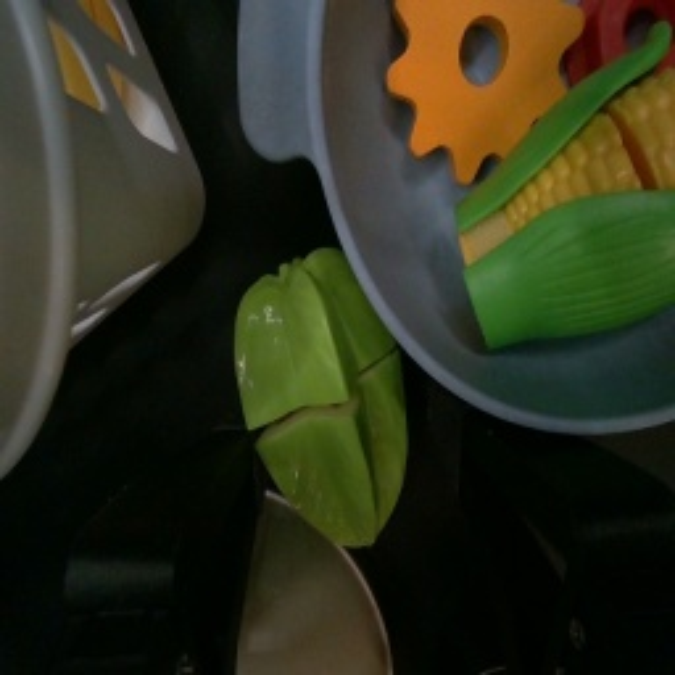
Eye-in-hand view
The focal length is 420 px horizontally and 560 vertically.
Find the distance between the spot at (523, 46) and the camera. approx. 116mm
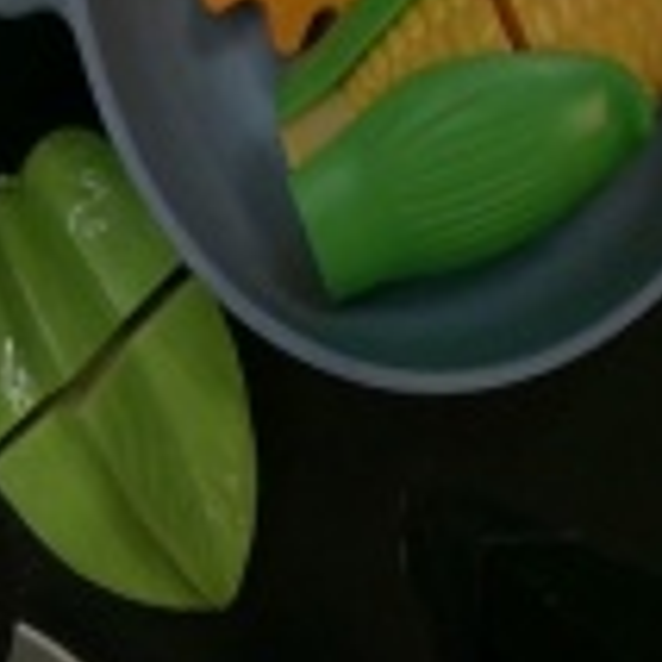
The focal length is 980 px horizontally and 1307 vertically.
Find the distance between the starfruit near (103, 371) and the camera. approx. 178mm
